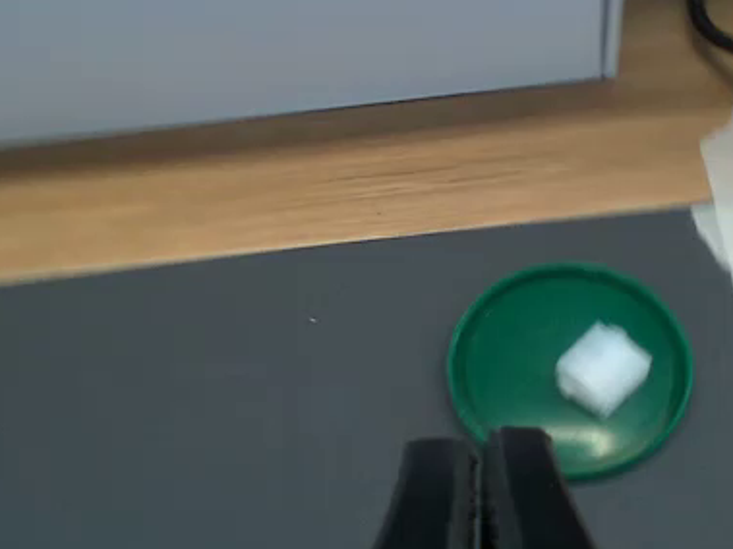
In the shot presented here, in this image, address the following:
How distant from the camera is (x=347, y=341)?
1.475ft

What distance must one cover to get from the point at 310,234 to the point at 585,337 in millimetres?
119

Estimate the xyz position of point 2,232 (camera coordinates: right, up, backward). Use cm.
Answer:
(-15.0, 1.8, -49.5)

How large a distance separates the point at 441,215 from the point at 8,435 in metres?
0.184

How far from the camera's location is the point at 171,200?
19.45 inches

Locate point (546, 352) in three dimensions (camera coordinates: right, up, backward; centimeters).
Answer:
(6.7, -2.9, -43.5)

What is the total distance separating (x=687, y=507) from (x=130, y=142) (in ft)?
0.899

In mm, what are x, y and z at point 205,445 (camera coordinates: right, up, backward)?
(-58, -62, -435)

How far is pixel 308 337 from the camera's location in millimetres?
453

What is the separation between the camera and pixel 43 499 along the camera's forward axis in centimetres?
43.3

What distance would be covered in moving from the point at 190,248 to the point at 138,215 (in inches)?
1.16

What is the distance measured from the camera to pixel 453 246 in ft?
1.526

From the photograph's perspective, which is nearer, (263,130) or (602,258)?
(602,258)

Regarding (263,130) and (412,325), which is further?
(263,130)

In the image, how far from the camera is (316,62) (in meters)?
0.478

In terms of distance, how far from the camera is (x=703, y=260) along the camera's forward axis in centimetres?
44.9

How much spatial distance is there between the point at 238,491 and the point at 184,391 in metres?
0.046

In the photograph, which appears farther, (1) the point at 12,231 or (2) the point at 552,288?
(1) the point at 12,231

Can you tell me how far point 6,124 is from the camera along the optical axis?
0.500m

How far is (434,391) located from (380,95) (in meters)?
0.138

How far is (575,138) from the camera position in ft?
1.596
